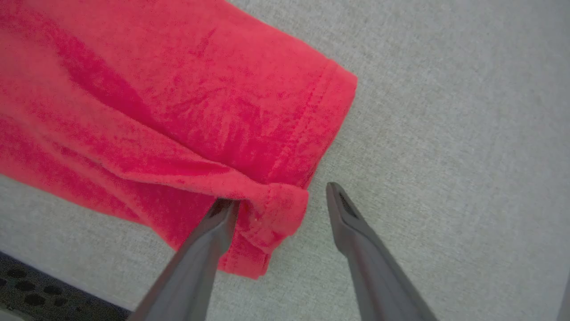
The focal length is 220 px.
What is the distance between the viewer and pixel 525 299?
15.3 centimetres

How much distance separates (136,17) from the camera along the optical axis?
0.344 ft

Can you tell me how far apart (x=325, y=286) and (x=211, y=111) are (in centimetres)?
11.4

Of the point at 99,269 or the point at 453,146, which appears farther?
the point at 453,146

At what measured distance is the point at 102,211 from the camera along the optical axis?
108 millimetres

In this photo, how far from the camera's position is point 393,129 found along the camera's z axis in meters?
0.13

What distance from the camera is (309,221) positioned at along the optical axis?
0.402 ft

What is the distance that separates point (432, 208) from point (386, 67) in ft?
0.30

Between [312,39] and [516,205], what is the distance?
180 millimetres

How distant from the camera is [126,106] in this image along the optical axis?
0.341 feet

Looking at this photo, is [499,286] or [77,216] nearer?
[77,216]

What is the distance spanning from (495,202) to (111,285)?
0.24m

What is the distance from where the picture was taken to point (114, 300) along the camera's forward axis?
0.375 feet

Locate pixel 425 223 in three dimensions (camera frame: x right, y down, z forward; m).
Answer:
(0.089, 0.028, 0.137)

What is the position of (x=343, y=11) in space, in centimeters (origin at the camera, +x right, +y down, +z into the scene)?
(3.4, -9.6, 12.5)

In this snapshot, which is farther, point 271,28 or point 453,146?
point 453,146

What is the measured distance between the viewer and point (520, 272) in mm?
151

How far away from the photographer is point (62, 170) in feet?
0.35

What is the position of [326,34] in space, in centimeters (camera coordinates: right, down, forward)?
(2.3, -8.1, 12.2)

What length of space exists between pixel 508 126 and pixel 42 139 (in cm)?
28.4

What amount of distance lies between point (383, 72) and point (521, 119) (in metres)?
0.12
